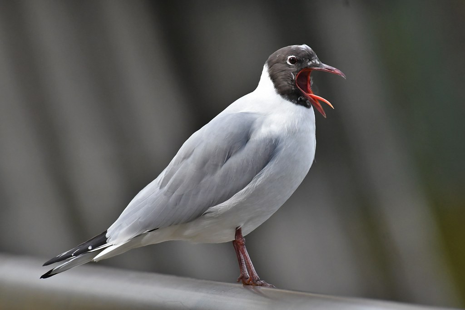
Query: At what distance from the camera does the seagull appear?
1) 73 centimeters
2) 17 centimeters
3) 45 centimeters
4) 28 centimeters
Result: 1
